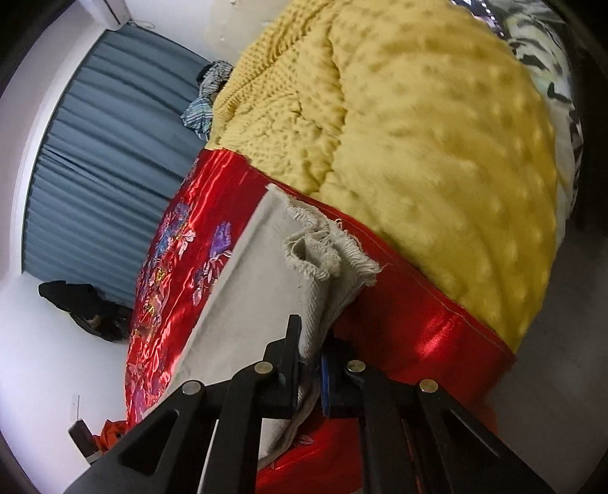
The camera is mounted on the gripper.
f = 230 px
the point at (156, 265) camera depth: 90.8 centimeters
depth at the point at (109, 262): 197.4 centimeters
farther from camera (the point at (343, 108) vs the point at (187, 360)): The point at (187, 360)
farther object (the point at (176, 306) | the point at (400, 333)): The point at (176, 306)
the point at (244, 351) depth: 17.1 centimeters
